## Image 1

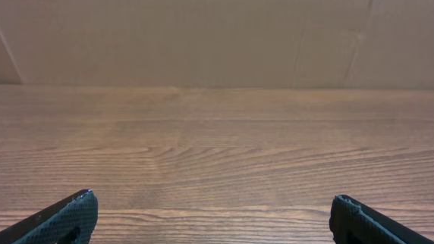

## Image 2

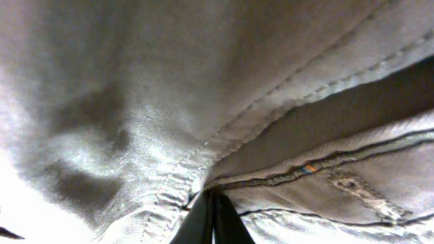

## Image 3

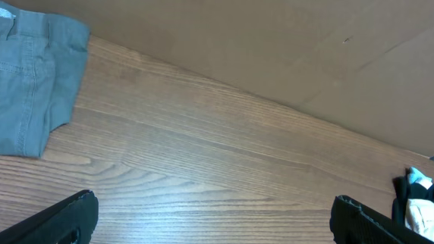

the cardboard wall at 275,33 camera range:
45.4 cm
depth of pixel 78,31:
47.1 cm
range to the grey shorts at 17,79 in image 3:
37.5 cm
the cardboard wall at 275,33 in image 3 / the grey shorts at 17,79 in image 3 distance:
43.6 cm
